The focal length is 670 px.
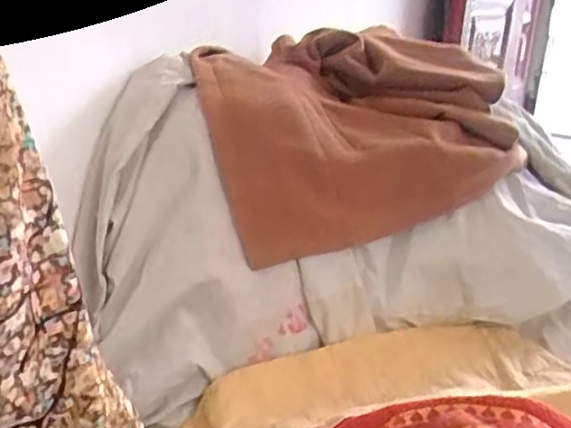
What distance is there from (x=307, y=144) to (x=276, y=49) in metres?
0.34

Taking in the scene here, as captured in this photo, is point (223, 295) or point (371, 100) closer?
point (223, 295)

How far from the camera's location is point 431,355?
83.3 cm

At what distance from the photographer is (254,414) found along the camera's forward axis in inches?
30.16

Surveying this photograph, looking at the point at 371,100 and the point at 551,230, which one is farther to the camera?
the point at 371,100

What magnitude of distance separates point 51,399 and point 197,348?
57.6 cm

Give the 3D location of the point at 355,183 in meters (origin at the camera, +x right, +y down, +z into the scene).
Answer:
(0.098, -0.042, 0.928)

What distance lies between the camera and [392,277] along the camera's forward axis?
2.965 feet

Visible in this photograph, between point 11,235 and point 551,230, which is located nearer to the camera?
point 11,235

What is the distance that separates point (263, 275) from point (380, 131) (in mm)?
300

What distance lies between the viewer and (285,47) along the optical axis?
1.18 m

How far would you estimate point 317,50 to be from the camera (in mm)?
1149

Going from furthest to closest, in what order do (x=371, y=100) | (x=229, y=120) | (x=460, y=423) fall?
(x=371, y=100) > (x=229, y=120) > (x=460, y=423)

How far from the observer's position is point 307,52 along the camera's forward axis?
1129mm

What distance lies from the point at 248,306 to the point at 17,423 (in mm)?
610

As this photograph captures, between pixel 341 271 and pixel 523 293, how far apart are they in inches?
9.61

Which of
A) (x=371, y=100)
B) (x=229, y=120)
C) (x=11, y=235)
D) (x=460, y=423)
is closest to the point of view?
(x=11, y=235)

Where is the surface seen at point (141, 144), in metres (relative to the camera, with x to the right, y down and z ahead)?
(-0.194, -0.093, 0.902)

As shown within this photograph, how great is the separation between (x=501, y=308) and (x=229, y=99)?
18.71 inches

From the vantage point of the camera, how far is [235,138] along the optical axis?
93.4cm

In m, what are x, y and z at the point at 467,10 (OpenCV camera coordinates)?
(0.619, -0.693, 2.258)

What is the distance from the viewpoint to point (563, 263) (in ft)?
2.96

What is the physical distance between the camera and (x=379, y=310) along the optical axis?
883mm
